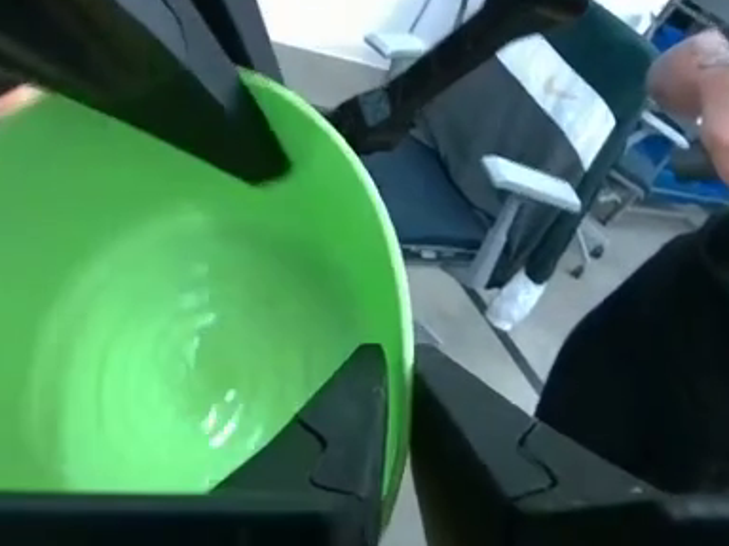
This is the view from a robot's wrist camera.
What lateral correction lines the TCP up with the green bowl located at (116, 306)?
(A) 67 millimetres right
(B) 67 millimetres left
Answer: B
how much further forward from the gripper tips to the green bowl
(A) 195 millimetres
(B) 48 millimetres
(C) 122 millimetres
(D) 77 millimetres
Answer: B
